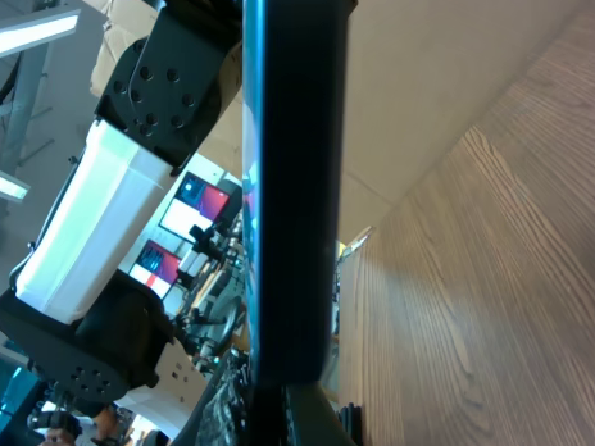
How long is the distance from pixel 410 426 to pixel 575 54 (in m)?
0.590

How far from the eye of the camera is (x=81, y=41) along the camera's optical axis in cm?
373.8

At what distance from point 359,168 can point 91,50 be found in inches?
152.14

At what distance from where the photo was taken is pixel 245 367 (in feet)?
0.250

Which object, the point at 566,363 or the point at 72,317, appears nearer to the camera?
the point at 72,317

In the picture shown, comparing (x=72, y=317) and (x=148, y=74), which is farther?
(x=72, y=317)

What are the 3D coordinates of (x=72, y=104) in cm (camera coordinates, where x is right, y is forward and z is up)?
(-228.8, 408.7, 120.5)

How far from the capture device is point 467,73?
754mm

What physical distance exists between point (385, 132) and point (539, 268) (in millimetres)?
428

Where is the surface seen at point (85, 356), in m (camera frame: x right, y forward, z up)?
(-0.166, 0.316, -0.105)

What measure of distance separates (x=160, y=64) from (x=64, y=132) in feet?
15.776

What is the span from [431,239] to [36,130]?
15.705 feet

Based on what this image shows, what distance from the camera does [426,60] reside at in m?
0.750

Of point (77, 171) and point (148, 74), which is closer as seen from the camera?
point (148, 74)

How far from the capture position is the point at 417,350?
1.919ft

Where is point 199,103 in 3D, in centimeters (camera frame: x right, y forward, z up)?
(-5.1, 21.3, 6.2)

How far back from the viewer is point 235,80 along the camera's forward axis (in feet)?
0.801

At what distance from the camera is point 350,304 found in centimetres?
83.3

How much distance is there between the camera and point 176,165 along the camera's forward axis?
0.240 metres

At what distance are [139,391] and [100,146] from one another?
0.226 meters

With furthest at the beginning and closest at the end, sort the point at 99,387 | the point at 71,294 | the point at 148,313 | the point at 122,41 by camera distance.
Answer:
the point at 122,41 → the point at 148,313 → the point at 99,387 → the point at 71,294

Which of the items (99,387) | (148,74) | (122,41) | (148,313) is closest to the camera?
(148,74)

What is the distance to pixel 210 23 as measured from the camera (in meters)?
0.215
